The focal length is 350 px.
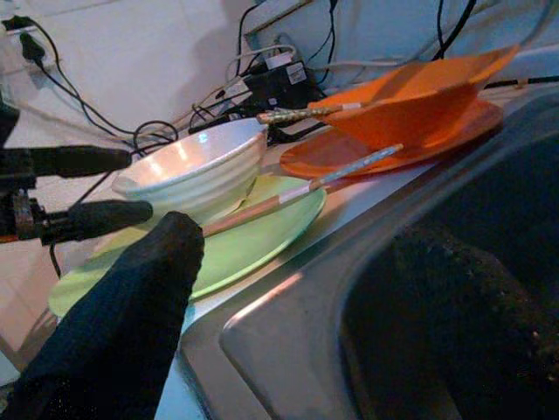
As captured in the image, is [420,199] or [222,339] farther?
[420,199]

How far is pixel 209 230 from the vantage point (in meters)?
0.30

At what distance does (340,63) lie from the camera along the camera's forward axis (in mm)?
629

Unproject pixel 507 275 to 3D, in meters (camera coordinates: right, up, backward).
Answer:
(0.045, -0.013, -0.070)

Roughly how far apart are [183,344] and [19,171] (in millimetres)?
149

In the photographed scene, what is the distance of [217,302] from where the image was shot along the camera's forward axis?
0.21 meters

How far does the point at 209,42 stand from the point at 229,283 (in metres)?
0.71

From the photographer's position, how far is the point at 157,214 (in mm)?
295

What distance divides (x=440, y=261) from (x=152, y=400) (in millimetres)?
68

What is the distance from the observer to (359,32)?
0.56 m

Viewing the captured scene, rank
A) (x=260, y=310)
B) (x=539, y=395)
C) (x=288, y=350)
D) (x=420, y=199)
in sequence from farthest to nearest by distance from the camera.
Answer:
(x=420, y=199) → (x=260, y=310) → (x=288, y=350) → (x=539, y=395)

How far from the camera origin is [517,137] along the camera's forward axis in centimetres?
30.4

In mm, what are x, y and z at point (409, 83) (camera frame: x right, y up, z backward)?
(152, 149, -418)

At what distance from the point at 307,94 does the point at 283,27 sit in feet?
0.51

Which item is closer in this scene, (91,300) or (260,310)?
(91,300)

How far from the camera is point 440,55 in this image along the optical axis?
1.376ft

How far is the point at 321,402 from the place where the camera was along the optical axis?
13.5 cm

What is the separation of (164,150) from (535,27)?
0.44 metres

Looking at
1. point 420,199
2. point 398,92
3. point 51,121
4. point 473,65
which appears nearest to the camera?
point 420,199

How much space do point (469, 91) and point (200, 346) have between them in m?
0.28

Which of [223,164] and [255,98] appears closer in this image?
[223,164]

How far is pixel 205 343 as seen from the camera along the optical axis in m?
0.18

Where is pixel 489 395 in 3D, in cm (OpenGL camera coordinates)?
(3.8, -3.5, -6.5)
